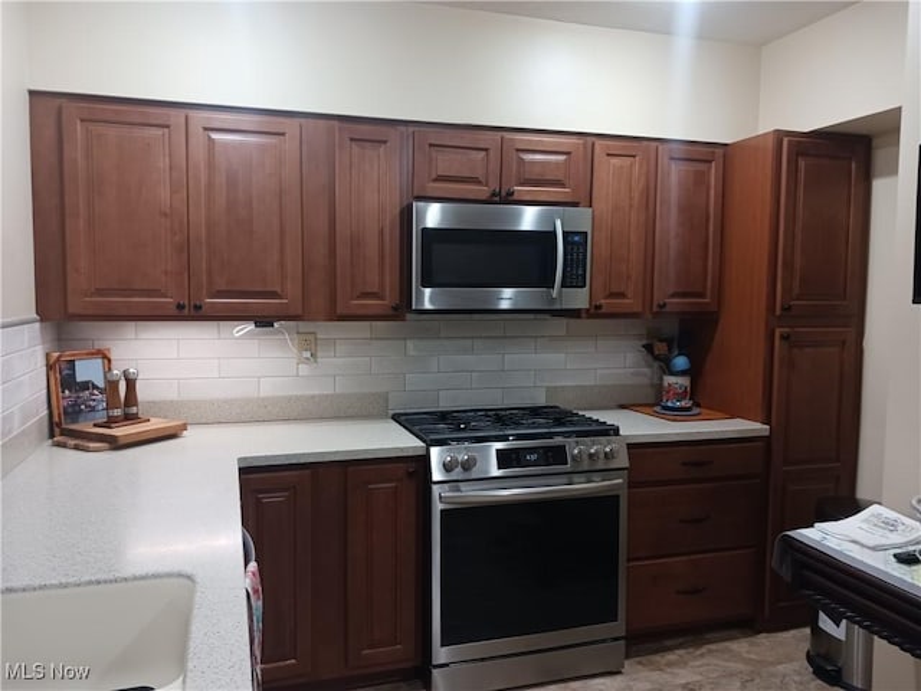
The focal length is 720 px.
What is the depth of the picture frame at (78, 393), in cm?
255.3
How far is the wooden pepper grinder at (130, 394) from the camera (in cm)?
256.2
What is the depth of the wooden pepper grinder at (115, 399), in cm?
249.8
